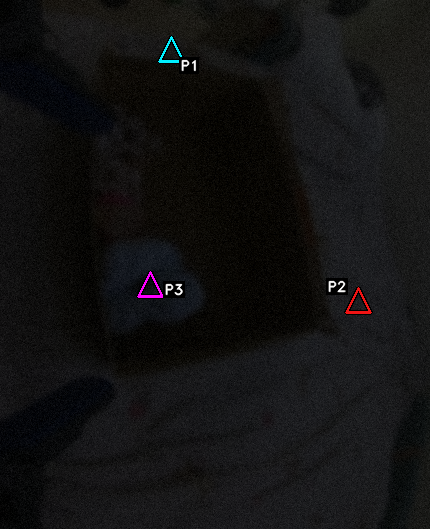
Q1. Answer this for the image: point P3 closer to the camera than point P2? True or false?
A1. True

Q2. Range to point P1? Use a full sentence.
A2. The camera is separated from point P1 by 43.8 cm.

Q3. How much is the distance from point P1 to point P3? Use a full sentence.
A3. A string stretched from point P1 to point P3 would measure 46.5 cm.

